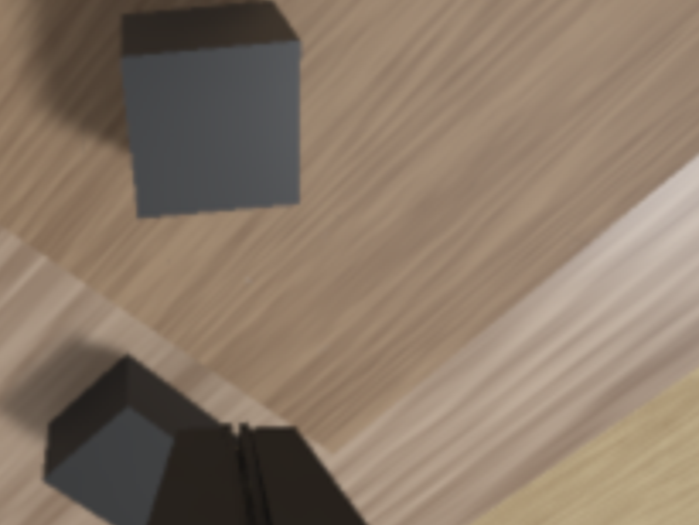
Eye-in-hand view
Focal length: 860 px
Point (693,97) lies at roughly 245mm from the camera.
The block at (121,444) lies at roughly 229mm from the camera.
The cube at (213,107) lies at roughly 177mm from the camera.
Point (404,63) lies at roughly 221mm from the camera.
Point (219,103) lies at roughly 177mm from the camera.
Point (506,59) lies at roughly 228mm from the camera.
